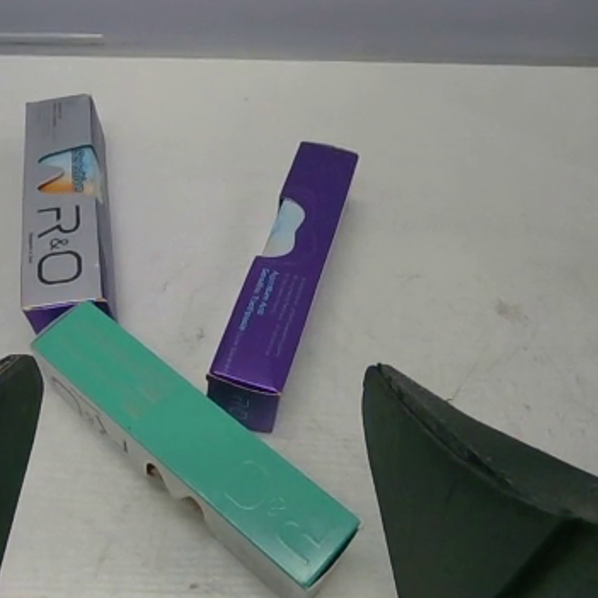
Based on the photo, is the teal carton at 287,530 narrow enough to grip with fingers that open to 10 centimetres?
[A] No
[B] Yes
Answer: B
quick one: in the image, would the purple carton at 249,370 go down or up to get to the teal carton at 287,530?
[A] down
[B] up
Answer: A
